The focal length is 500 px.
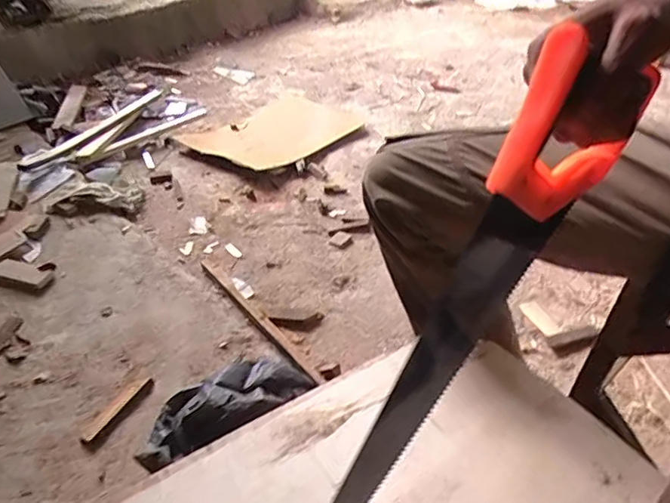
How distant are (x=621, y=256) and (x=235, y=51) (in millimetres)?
2192

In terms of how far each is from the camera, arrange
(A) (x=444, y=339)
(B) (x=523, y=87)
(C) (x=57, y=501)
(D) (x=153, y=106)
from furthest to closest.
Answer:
(B) (x=523, y=87), (D) (x=153, y=106), (C) (x=57, y=501), (A) (x=444, y=339)

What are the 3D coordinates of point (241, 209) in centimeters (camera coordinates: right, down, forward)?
(-25.4, -11.4, 136.8)

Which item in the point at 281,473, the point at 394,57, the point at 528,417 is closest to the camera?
the point at 281,473

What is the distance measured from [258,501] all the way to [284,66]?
2.065 meters

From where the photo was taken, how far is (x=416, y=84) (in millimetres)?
2131

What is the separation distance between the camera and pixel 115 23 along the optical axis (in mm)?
2145

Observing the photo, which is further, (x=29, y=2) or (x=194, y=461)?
(x=29, y=2)

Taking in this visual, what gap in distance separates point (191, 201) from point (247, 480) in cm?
99.5

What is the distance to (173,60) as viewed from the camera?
2226mm

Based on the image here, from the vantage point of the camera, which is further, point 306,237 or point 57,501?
point 306,237

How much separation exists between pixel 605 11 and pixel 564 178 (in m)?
0.102

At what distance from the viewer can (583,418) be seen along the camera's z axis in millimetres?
587

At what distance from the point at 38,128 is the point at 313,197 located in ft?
3.312

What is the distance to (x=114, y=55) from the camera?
6.777 feet

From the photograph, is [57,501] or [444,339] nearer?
[444,339]

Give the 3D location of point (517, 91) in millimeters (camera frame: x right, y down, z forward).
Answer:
(724, -638, 2016)

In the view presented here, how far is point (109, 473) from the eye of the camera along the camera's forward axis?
74.8 cm

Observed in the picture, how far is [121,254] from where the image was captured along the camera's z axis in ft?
3.717

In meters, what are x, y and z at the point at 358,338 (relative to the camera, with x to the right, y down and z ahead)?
(0.047, 0.174, 1.009)

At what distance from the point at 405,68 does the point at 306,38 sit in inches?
24.03

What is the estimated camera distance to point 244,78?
2.136m

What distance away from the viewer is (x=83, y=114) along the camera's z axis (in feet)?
5.676
